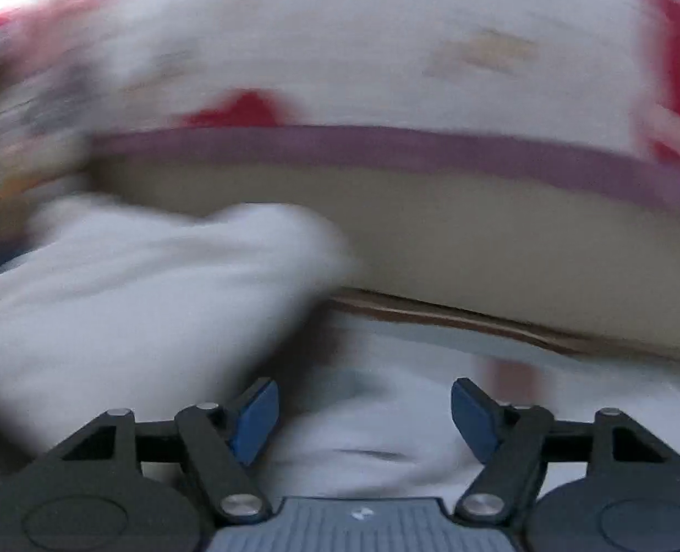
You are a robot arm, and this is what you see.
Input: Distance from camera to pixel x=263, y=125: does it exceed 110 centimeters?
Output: No.
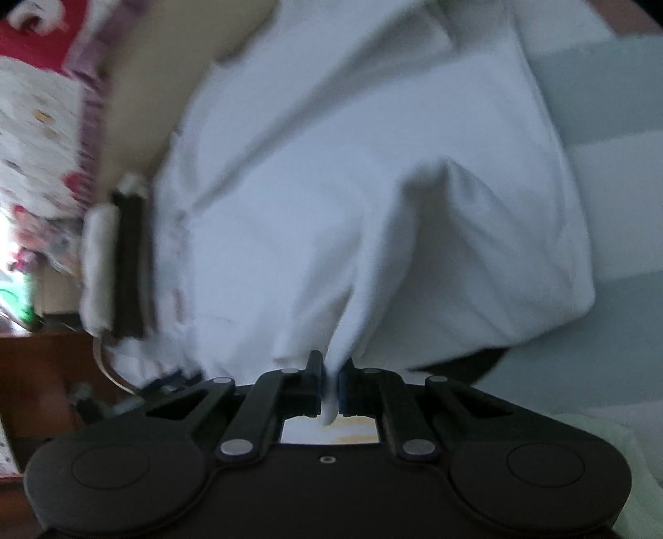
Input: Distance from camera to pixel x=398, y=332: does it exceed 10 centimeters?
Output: Yes.
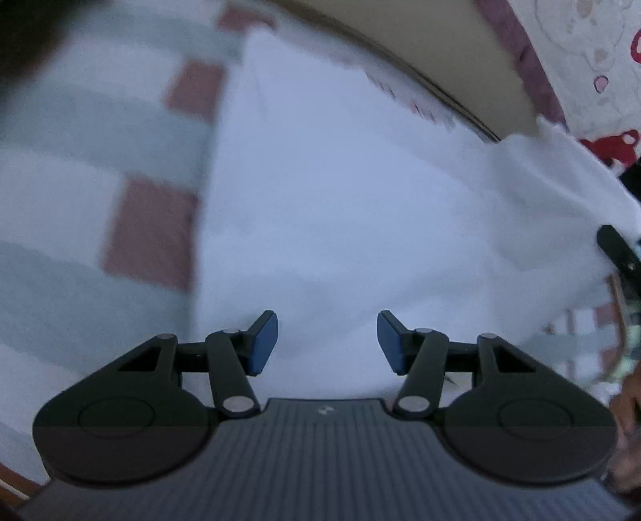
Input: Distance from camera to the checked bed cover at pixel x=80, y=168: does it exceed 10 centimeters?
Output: Yes.
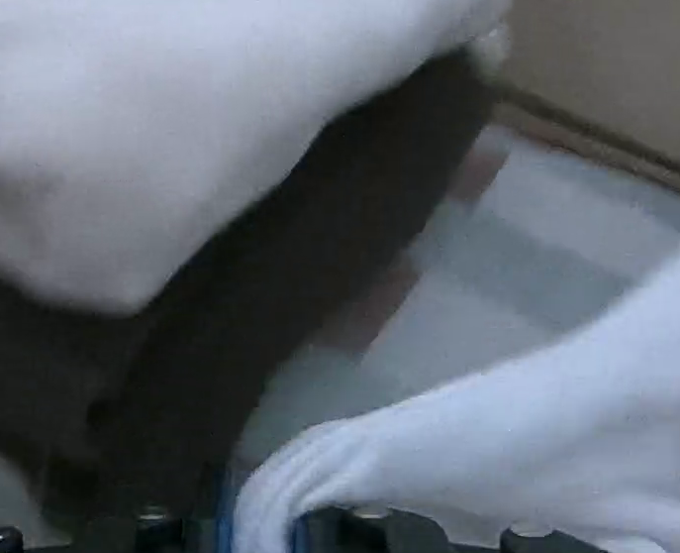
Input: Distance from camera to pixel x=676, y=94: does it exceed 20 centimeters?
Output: Yes.
